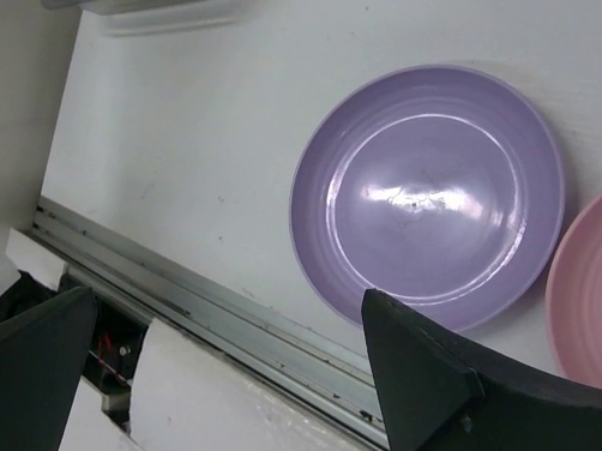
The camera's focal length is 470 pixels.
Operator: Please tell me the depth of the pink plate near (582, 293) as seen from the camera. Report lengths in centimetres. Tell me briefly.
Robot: The camera is 28.2 cm from the pink plate near (582, 293).
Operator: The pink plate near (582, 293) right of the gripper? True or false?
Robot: True
